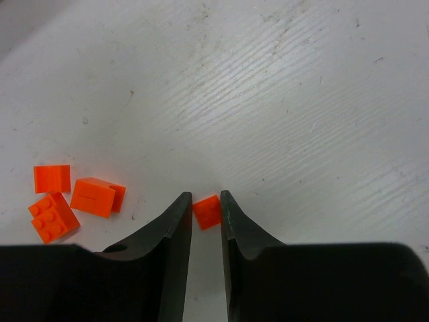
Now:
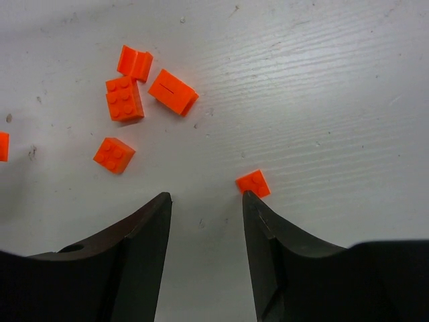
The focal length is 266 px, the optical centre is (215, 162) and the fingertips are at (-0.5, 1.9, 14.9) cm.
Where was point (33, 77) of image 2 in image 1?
out of view
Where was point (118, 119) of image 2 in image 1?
[52, 240]
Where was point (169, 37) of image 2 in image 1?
[77, 141]
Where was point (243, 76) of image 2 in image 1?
[161, 153]
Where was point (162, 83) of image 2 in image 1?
[80, 194]
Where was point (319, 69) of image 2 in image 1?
[230, 122]
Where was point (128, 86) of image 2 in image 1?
[51, 205]
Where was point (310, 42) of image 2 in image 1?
[212, 101]
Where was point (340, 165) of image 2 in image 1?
[285, 207]
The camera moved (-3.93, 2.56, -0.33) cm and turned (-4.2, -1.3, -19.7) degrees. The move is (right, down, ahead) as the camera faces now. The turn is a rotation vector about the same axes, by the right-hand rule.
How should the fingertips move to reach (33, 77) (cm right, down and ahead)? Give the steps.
Match in image 1: out of view, so can't triangulate
Estimated depth: about 16.9 cm
Right of the camera: about -11.8 cm
Down from the camera: about -5.5 cm
From the fingertips = (right, down, depth) - fingertips = (-11.8, -5.5, 16.9) - (-0.5, 1.9, 14.9) = (-11.3, -7.4, 2.0) cm
Between the fingers? no
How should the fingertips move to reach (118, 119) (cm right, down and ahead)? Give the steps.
Match in image 1: (52, 240)
Lens distortion: small
With the camera's turn undone = (52, 240) rotated by (4.2, 1.3, 19.7) degrees = (49, 162)
Shift in x = 49 - 118 = -69 px
Pixels from centre = 49 - 215 = -166 px
Depth = (focal length * move right - pixels from centre * move ahead) / shift = (266 * (-3.93) - (-166) * (-0.33)) / (-69) = (-1045.38 - 54.78) / (-69) = -1100.16 / (-69) = 15.9 cm
Right of the camera = (x - centre x) * depth / focal length = (118 - 215) * 15.9 / 266 = -5.8 cm
Down from the camera = (y - centre y) * depth / focal length = (119 - 162) * 15.9 / 266 = -2.6 cm
From the fingertips = (right, down, depth) - fingertips = (-5.8, -2.6, 15.9) - (-0.5, 1.9, 14.9) = (-5.3, -4.5, 1.0) cm
Between the fingers? no
